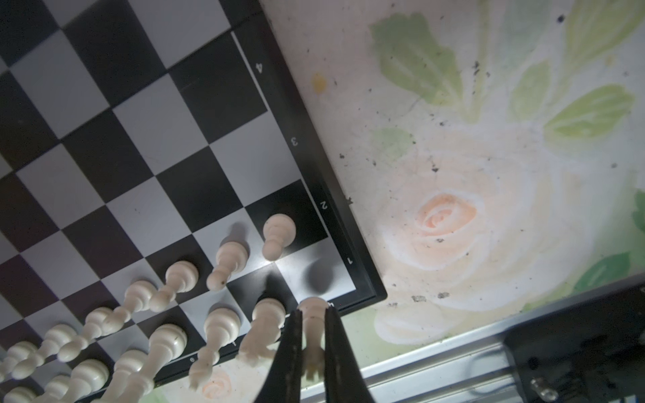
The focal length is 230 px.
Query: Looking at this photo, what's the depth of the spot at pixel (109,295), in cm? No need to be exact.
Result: Its depth is about 13 cm.
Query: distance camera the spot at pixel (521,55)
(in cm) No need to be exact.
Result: 11 cm.
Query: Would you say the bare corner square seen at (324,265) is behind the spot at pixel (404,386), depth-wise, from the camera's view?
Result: No.
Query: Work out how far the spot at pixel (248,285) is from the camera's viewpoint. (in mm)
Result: It's roughly 125 mm from the lens.
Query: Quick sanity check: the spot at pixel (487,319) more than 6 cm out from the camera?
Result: Yes.
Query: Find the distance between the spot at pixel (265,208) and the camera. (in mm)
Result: Roughly 113 mm from the viewpoint.
